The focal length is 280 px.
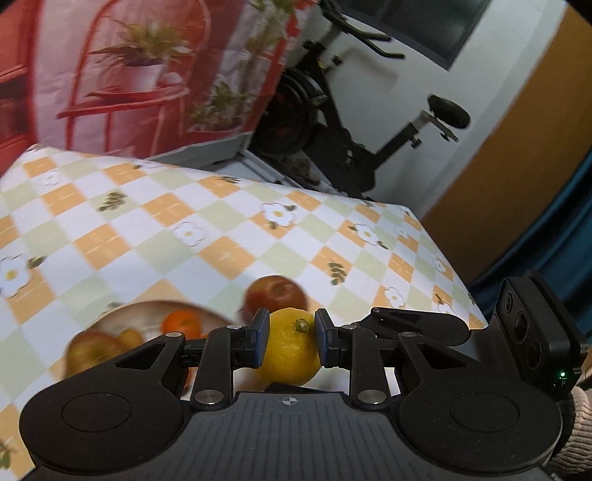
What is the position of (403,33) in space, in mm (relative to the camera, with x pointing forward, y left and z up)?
(1085, -626, 1206)

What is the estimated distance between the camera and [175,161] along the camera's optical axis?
97.7 centimetres

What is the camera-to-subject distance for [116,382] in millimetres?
58

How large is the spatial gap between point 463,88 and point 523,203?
2.437 feet

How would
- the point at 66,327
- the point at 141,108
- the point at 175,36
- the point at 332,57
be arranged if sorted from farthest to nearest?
the point at 332,57 > the point at 141,108 > the point at 175,36 > the point at 66,327

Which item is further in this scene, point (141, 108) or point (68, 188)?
point (141, 108)

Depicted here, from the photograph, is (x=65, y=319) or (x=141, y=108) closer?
(x=65, y=319)

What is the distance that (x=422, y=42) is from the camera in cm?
105.8

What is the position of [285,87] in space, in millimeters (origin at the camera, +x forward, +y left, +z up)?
(1179, 25, 790)

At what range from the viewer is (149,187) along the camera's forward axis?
0.36 metres

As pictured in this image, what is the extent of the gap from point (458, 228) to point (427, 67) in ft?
2.89

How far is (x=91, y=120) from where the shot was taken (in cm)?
53.7

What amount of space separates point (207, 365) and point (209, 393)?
0.01 meters

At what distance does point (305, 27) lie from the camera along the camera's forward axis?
100.8cm

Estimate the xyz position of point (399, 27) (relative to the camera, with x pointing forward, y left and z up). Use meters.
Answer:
(1.081, -0.608, 1.243)

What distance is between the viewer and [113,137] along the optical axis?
63.9 cm

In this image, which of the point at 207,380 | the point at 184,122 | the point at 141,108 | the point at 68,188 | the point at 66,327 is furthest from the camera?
the point at 184,122

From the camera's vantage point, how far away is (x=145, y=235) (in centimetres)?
30.5

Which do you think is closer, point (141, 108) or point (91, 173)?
point (91, 173)

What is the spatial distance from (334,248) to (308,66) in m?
1.10

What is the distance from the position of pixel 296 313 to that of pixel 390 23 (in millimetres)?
1703

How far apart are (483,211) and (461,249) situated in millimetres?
166

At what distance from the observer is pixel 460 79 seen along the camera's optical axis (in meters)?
0.99
